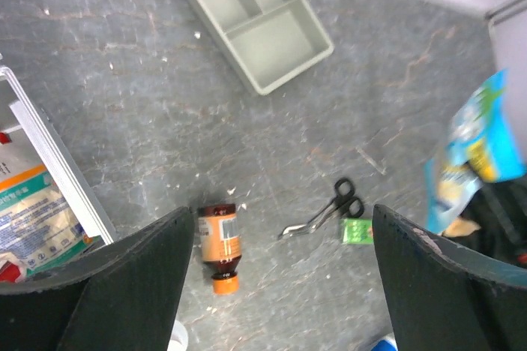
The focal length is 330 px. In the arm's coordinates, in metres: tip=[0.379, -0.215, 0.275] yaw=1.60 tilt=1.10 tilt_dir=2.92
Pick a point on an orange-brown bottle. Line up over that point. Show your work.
Orange-brown bottle: pixel (218, 216)
Going straight down, the gripper lands at: (187, 220)
Offset right in the picture ≈ 0.026 m
Offset up in the picture ≈ 0.003 m
Picture right, in the arm's axes = (cos(yaw), sin(yaw)) = (cos(1.60), sin(1.60)) = (-0.029, 1.000)
Picture up, in the arm's axes = (-sin(yaw), cos(yaw)) = (-1.000, -0.029)
Move = offset right × picture right + offset up × picture up = 0.026 × (-0.029, 1.000) + 0.003 × (-1.000, -0.029) = (-0.004, 0.026) m
Goal = tip + move = (0.379, -0.215) + (-0.004, 0.026) = (0.375, -0.189) m
Distance to move = √((-0.004)² + 0.026²) = 0.026 m
Lined up before the move (within 0.02 m)? 0.026 ≥ 0.02, so no
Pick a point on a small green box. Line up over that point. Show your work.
Small green box: pixel (357, 227)
Going straight down, the gripper lands at: (187, 220)
Offset right in the picture ≈ 0.232 m
Offset up in the picture ≈ -0.012 m
Picture right, in the arm's axes = (cos(yaw), sin(yaw)) = (cos(1.60), sin(1.60)) = (-0.029, 1.000)
Picture up, in the arm's axes = (-sin(yaw), cos(yaw)) = (-1.000, -0.029)
Move = offset right × picture right + offset up × picture up = 0.232 × (-0.029, 1.000) + (-0.012) × (-1.000, -0.029) = (0.005, 0.232) m
Goal = tip + move = (0.379, -0.215) + (0.005, 0.232) = (0.384, 0.017) m
Distance to move = √(0.005² + 0.232²) = 0.232 m
Lined up before the move (within 0.02 m)? 0.232 ≥ 0.02, so no
